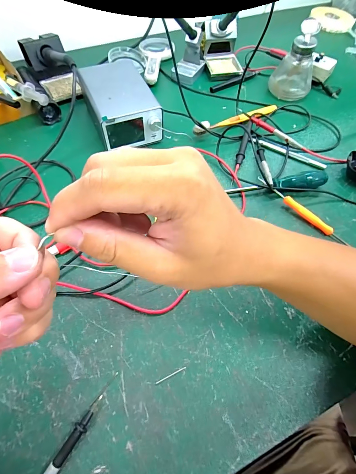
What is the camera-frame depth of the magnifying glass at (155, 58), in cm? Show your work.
Edge pixels: (146, 38), (155, 84)
Actual size parallel to the image plane ≈ 10.0 cm
Size in pixels = sqrt((155 - 146)^2 + (84 - 38)^2) = 47 px
Focal length ≈ 270 px
Distance = focal length * actual size / size in pixels = 270 * 10.0 / 47 = 57.4 cm
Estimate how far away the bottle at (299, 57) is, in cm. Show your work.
Edge pixels: (319, 22), (275, 97)
Actual size parallel to the image plane ≈ 16.5 cm
Size in pixels = sqrt((319 - 275)^2 + (97 - 22)^2) = 87 px
Distance = focal length * actual size / size in pixels = 270 * 16.5 / 87 = 51.2 cm
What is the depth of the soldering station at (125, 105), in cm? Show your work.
Edge pixels: (109, 63), (137, 147)
Actual size parallel to the image plane ≈ 14.8 cm
Size in pixels = sqrt((137 - 109)^2 + (147 - 63)^2) = 89 px
Distance = focal length * actual size / size in pixels = 270 * 14.8 / 89 = 44.9 cm
